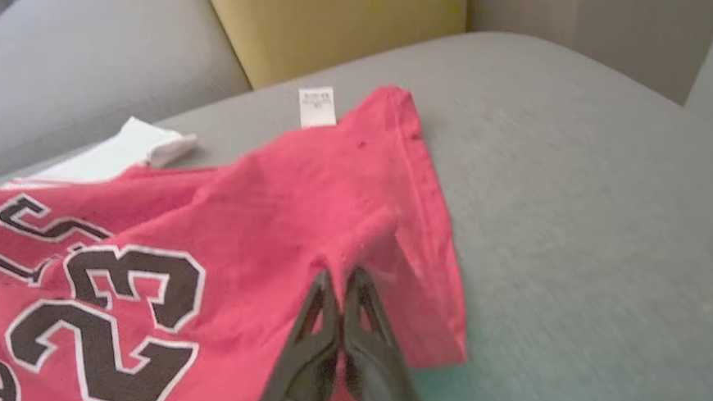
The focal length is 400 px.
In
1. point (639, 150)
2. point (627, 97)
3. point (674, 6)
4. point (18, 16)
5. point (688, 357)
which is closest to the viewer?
point (688, 357)

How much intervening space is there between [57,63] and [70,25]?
194mm

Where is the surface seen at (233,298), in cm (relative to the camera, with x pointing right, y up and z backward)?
(-6.0, -4.8, -19.2)

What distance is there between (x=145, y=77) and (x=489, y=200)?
51.4 cm

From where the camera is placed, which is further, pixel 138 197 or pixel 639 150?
pixel 639 150

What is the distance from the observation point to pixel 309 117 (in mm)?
335

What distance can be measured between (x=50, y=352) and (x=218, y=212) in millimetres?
104

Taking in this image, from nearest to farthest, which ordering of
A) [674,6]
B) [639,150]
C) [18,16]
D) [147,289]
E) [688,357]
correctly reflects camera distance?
[688,357] < [147,289] < [639,150] < [674,6] < [18,16]

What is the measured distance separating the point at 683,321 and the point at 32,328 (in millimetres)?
305

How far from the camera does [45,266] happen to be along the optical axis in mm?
213

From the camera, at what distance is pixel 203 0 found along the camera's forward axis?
0.870m

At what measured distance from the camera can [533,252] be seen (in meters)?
0.210

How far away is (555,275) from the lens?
19.8cm

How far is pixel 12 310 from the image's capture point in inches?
7.43

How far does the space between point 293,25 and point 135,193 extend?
34.9 cm

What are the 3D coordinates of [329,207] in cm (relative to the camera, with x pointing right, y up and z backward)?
(-1.5, -0.4, -22.2)

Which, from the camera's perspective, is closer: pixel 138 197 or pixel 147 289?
pixel 147 289

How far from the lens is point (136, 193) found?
23.0 cm

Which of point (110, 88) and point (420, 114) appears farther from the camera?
point (110, 88)

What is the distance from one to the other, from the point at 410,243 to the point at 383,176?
5.3 cm

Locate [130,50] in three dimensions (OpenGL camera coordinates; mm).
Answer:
(-337, 223, -610)

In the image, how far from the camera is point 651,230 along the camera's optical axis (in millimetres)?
213

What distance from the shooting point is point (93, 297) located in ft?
0.649
